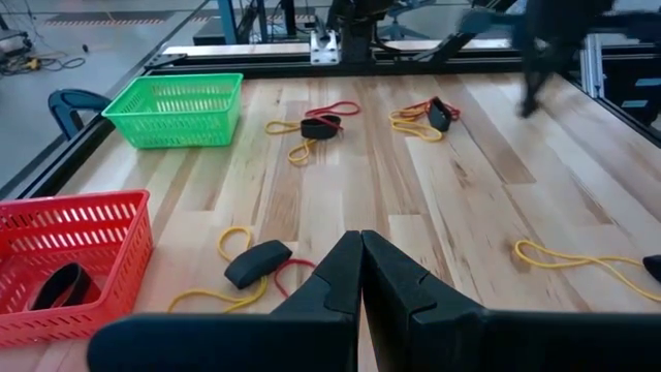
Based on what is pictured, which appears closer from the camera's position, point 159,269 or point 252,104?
point 159,269

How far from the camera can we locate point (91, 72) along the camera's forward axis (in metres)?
2.84

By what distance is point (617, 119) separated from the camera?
1.547 ft

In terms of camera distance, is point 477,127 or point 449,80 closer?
point 477,127

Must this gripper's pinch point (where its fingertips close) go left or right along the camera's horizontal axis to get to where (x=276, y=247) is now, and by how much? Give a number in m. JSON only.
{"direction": "left", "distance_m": 0.059}

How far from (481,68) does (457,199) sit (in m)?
0.36

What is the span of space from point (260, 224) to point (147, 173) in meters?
0.17

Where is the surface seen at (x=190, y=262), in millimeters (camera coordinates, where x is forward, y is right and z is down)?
(299, -127, 66)

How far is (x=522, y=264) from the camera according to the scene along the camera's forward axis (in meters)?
0.29

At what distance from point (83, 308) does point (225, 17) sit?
1581 millimetres

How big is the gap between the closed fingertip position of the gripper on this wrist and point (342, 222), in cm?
22.3

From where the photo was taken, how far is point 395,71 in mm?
597

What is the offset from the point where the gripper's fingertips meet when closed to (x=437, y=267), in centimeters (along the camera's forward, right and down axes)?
(18.1, 8.1, 4.9)

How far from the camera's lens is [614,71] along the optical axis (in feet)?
1.94

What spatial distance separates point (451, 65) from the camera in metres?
0.59

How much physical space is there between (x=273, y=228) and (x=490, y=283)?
0.20 meters

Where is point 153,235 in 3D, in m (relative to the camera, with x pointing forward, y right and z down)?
(0.324, -0.175, 0.045)

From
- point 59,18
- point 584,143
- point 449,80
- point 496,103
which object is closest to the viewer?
point 584,143

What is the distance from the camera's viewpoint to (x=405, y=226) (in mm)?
327

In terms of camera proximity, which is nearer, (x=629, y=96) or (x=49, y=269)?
(x=49, y=269)

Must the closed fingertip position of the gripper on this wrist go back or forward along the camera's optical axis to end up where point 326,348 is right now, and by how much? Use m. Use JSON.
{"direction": "back", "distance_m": 0.074}

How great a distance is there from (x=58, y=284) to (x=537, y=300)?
1.247 ft

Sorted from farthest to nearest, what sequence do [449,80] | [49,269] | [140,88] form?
[449,80], [140,88], [49,269]

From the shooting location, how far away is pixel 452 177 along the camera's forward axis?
38.2cm

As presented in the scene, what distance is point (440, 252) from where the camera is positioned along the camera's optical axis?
30.2cm

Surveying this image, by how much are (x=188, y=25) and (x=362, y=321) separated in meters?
4.31

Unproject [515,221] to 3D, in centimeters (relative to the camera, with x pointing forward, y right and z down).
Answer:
(32.9, 18.1, 3.2)
